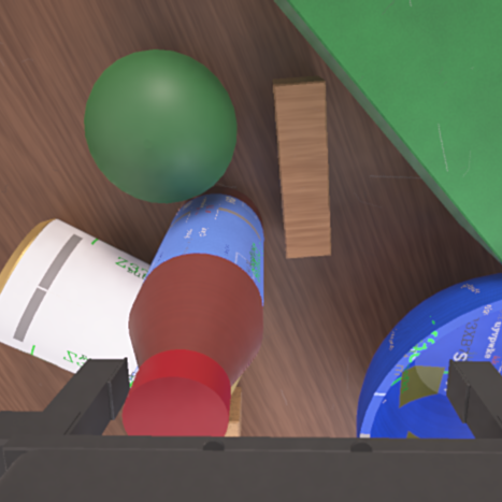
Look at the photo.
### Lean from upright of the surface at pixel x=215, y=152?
39°

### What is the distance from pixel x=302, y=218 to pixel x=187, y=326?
11 cm

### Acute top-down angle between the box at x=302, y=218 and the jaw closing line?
86°

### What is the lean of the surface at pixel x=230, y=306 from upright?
21°

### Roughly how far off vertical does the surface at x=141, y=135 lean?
81°

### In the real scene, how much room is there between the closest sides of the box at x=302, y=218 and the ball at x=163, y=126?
2 cm

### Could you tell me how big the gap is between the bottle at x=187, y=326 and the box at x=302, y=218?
1 cm

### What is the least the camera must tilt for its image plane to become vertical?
67°

